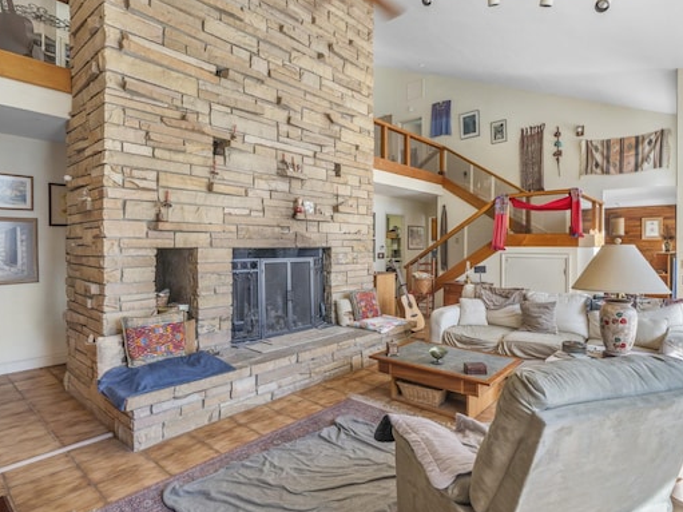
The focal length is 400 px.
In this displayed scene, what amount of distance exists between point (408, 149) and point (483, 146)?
7.13 feet

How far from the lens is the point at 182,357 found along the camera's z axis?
11.5 feet

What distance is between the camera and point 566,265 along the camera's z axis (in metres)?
5.71

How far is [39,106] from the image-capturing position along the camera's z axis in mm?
3559

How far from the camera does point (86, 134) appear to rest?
11.5 ft

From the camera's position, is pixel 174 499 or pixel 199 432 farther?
pixel 199 432

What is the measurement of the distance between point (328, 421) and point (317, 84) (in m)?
3.70

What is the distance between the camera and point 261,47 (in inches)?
165

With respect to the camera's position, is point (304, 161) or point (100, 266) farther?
point (304, 161)

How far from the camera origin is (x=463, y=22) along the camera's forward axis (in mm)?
5132

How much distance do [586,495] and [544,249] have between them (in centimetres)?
530

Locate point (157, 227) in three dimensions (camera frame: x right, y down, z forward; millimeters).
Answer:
(-1545, -242, 3512)

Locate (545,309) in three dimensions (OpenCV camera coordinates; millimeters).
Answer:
(2215, 576, 4124)

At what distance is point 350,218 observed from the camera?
5.22 metres

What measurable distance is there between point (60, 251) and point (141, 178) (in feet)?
6.63

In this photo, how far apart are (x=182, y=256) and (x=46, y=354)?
206 centimetres

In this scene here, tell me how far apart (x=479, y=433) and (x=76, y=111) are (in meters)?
4.06

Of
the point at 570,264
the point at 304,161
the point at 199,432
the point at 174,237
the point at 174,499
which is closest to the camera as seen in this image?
the point at 174,499

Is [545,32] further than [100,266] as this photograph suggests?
Yes

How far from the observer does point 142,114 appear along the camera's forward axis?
11.2 ft

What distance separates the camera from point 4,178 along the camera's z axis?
4.31 m

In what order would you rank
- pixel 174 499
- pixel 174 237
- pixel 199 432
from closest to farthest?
pixel 174 499 < pixel 199 432 < pixel 174 237

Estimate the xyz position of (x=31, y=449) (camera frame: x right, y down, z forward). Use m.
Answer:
(-2.05, 1.29, 2.87)
